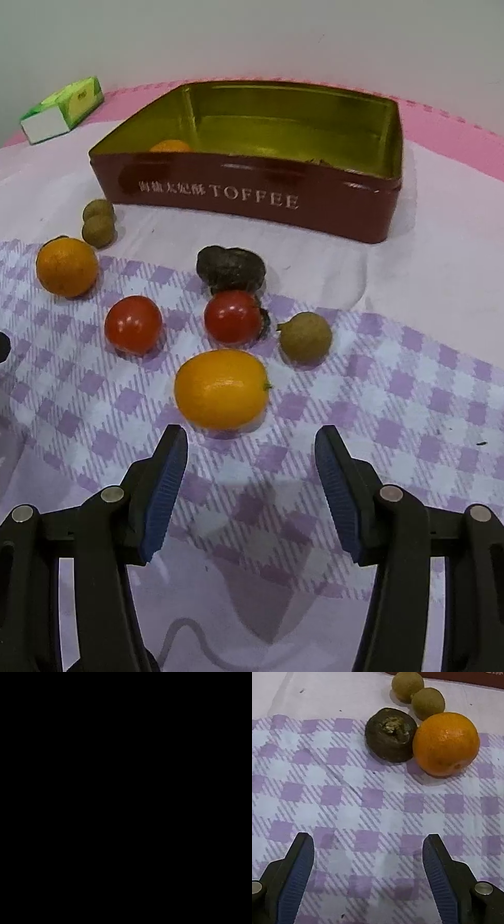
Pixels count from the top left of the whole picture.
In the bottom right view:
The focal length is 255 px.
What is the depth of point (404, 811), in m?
0.151
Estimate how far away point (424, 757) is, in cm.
14.1
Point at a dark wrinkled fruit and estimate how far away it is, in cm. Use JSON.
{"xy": [390, 735], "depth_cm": 15.7}
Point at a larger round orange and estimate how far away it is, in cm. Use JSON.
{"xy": [445, 745], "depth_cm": 13.4}
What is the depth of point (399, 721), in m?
0.159
